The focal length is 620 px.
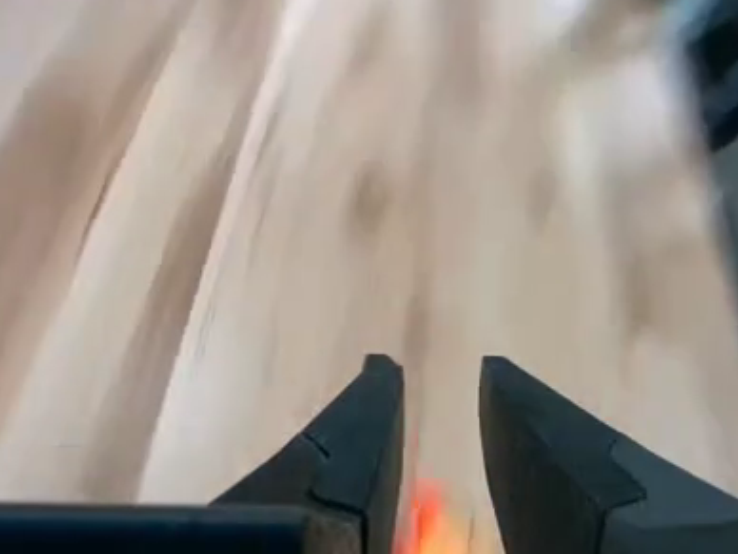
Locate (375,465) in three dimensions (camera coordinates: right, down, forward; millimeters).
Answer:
(1, 20, 66)

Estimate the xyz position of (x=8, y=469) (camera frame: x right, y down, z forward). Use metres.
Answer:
(-0.111, 0.059, 0.193)

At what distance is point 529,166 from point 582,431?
33.7 cm

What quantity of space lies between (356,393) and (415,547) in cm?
16.4

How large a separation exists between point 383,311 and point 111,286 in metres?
0.11

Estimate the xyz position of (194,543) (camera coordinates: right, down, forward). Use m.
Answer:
(-0.010, 0.015, 0.034)

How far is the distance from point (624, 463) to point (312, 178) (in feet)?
0.85

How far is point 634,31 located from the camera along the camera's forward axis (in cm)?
57.8

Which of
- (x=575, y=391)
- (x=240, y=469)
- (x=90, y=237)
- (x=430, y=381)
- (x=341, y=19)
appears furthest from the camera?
(x=341, y=19)

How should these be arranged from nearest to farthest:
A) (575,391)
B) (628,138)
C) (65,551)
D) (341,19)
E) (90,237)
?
1. (65,551)
2. (90,237)
3. (575,391)
4. (341,19)
5. (628,138)

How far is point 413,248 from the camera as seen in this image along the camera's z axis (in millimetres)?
311

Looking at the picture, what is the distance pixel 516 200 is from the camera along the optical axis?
365 mm

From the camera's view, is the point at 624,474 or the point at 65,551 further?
the point at 624,474

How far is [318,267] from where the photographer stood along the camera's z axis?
0.28m

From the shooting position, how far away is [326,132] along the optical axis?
33.2 centimetres

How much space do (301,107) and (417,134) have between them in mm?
71

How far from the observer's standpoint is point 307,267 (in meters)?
0.28

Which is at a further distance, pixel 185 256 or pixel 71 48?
pixel 71 48

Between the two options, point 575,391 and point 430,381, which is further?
point 575,391

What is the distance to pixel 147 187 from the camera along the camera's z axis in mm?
269

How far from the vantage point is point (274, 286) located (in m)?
0.27

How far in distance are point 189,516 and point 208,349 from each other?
0.21 meters

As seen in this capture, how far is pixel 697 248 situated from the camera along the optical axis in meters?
0.42
